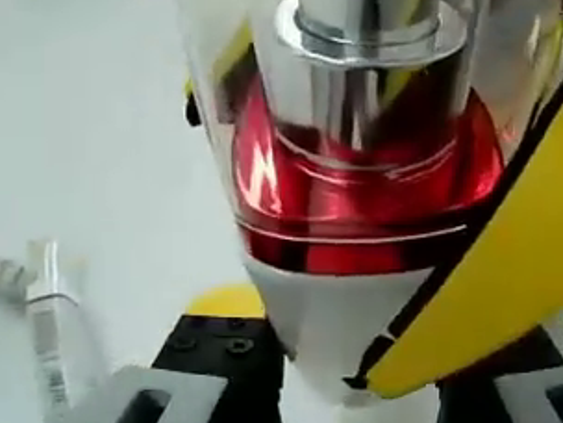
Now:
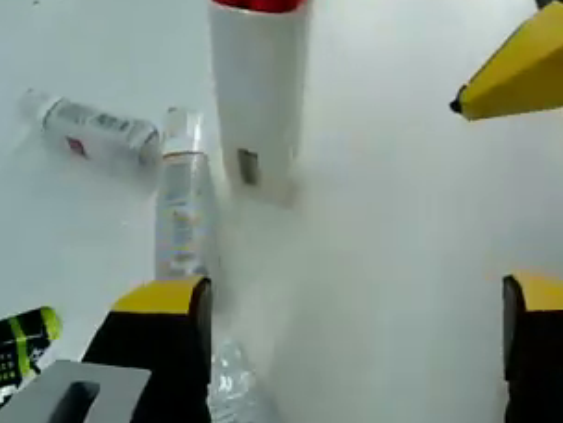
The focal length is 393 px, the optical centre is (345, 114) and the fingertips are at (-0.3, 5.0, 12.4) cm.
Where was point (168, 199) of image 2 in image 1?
[39, 354]
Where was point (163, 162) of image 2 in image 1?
[30, 309]
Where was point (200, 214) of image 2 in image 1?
[73, 369]
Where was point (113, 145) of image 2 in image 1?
out of view
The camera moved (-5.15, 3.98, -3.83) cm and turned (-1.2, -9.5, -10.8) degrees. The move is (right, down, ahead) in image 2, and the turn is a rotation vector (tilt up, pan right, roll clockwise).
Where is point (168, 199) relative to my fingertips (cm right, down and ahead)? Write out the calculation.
In image 1: (39, 354)
Lens distortion: too large to triangulate
Estimated depth ~ 17.7 cm
Right of the camera ~ -8.8 cm
Down from the camera ~ 4.2 cm
Offset = (right, down, depth) - fingertips = (-8.8, 4.2, 17.7) - (-0.3, 5.0, 12.4) = (-8.5, -0.8, 5.3) cm
Would the fingertips close on that exact spot? no
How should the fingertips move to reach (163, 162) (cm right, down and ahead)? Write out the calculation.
In image 1: (30, 309)
Lens distortion: too large to triangulate
Estimated depth ~ 19.6 cm
Right of the camera ~ -9.9 cm
Down from the camera ~ 2.6 cm
Offset = (right, down, depth) - fingertips = (-9.9, 2.6, 19.6) - (-0.3, 5.0, 12.4) = (-9.6, -2.4, 7.2) cm
Would the fingertips close on that exact spot? no
